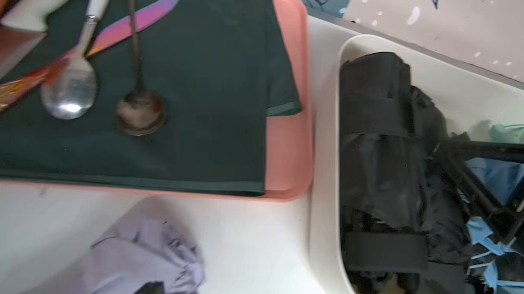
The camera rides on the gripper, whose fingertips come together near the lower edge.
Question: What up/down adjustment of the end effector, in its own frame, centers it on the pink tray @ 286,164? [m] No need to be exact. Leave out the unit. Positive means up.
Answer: -0.05

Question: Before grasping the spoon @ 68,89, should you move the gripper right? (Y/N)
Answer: N

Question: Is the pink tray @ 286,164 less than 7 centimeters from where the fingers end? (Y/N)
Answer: N

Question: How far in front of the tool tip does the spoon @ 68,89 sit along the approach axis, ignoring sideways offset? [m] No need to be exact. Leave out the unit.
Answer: 0.16

